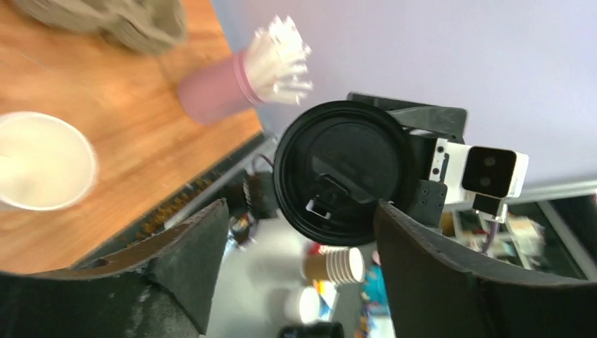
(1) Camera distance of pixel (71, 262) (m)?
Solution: ~0.366 m
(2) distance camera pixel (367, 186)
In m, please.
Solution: ~0.197 m
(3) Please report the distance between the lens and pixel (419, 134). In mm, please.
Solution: ~283 mm
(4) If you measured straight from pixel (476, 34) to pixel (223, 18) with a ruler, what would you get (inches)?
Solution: ~23.4 in
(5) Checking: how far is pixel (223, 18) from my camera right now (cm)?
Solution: ~77.2 cm
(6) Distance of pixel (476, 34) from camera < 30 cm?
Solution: no
